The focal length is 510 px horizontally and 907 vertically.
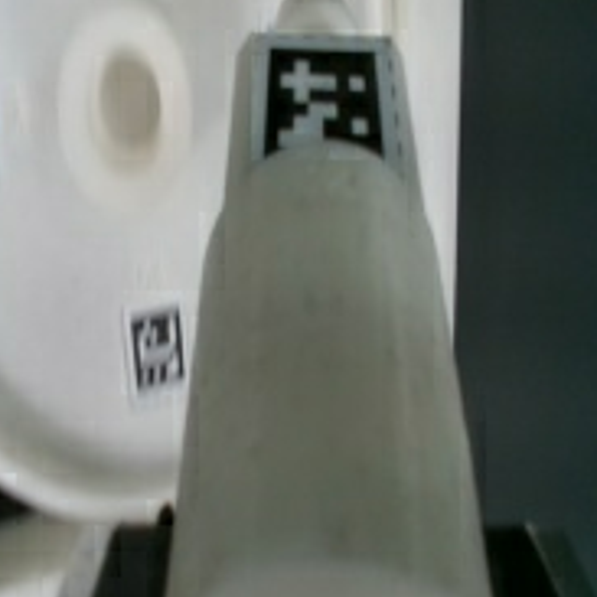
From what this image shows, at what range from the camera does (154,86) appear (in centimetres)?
19.2

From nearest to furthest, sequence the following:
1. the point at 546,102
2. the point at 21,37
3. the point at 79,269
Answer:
1. the point at 21,37
2. the point at 79,269
3. the point at 546,102

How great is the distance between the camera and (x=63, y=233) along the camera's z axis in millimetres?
196

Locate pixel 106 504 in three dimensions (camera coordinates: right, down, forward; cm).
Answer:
(-7.8, 4.7, 20.7)

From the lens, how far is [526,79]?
23.3 cm

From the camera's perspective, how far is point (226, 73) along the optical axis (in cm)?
19.8

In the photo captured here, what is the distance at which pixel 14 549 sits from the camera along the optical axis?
0.199 metres

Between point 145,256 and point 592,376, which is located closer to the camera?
point 145,256

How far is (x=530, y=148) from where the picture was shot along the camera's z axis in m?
0.241

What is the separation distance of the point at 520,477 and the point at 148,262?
0.203m

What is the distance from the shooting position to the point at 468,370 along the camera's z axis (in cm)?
25.8

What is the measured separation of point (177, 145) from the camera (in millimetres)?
199

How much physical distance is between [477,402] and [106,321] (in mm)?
179

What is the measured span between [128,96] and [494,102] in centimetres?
15.6

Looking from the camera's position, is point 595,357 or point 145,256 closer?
point 145,256

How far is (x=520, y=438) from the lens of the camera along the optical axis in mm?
275

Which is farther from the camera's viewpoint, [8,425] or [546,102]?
[546,102]

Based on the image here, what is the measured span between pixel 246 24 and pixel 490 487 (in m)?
0.186

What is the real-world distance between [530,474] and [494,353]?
5.1 centimetres

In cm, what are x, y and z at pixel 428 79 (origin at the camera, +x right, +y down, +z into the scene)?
(4.8, -4.5, 19.0)

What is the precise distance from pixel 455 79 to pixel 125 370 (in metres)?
0.144

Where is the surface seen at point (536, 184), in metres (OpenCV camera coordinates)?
(0.111, -0.030, 0.245)

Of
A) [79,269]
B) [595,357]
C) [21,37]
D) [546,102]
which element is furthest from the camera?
[595,357]
